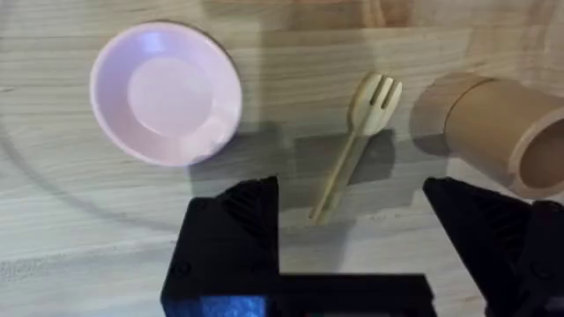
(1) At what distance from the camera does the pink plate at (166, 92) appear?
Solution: roughly 7.1in
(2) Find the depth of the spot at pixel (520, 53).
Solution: roughly 8.3in
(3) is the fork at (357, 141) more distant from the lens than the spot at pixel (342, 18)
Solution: yep
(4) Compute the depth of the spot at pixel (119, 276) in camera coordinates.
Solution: roughly 9.2in
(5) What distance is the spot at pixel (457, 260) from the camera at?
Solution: roughly 11.3in
